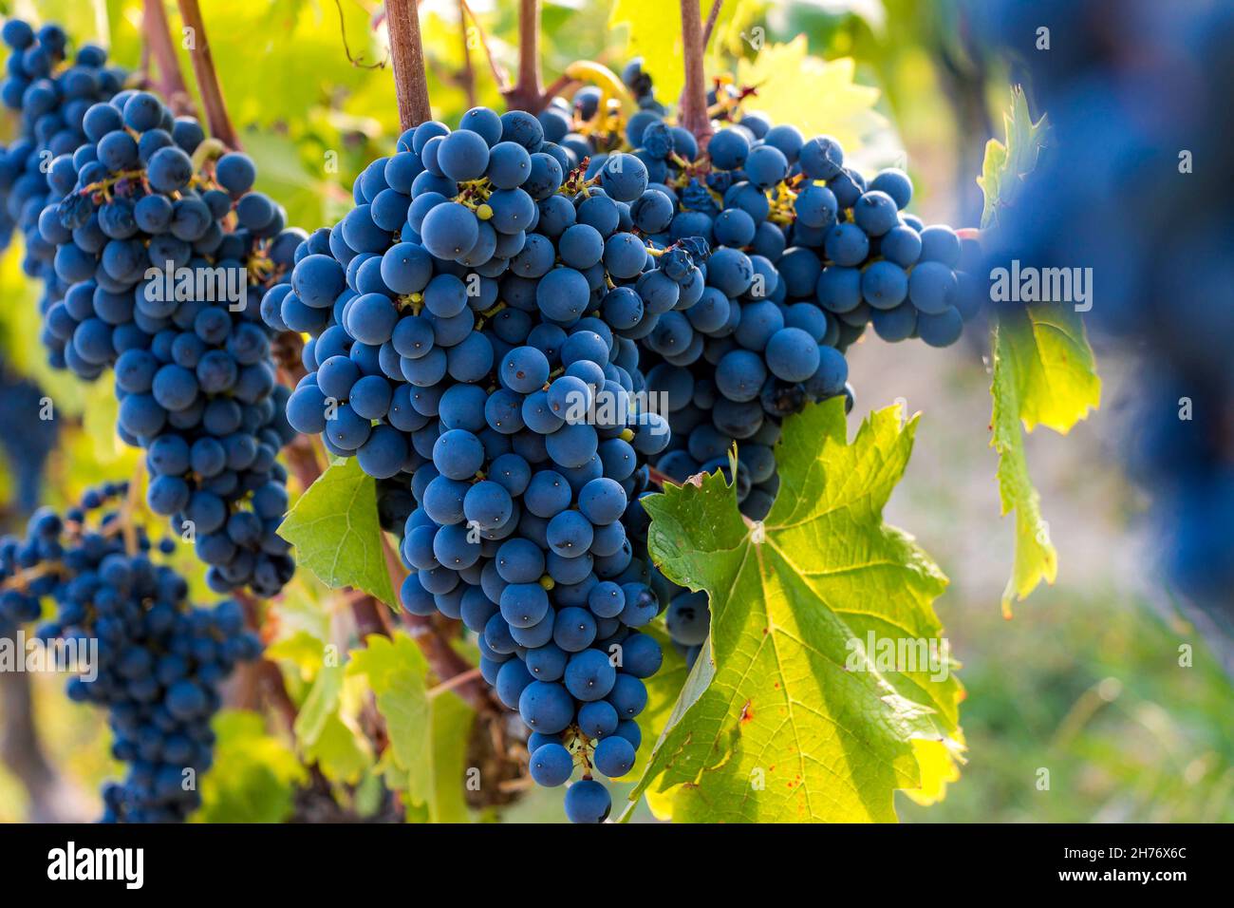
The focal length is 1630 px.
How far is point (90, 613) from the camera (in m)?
0.591
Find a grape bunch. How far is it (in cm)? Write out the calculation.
Pixel: (505, 409)
Endpoints: (445, 127), (593, 820)
Size in the image = √((593 − 445)² + (820 − 127)²) = 709 px
Actual size ≈ 18.1 cm
Distance from the camera = focal length × actual size / size in the image = 1630 × 18.1 / 709 = 41.6 cm
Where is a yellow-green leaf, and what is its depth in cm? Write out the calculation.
Pixel: (1029, 365)
Endpoints: (1018, 86), (1037, 583)
Size in the image = √((1037 − 1018)² + (583 − 86)²) = 497 px
Actual size ≈ 14.5 cm
Distance from the camera = focal length × actual size / size in the image = 1630 × 14.5 / 497 = 47.6 cm
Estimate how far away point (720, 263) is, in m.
0.455
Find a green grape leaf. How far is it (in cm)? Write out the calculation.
Pixel: (805, 636)
Endpoints: (794, 818), (827, 403)
Size in the image = √((827 − 794)² + (818 − 403)²) = 416 px
Actual size ≈ 12.0 cm
Distance from the camera = focal length × actual size / size in the image = 1630 × 12.0 / 416 = 47.0 cm
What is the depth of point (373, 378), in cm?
41.8
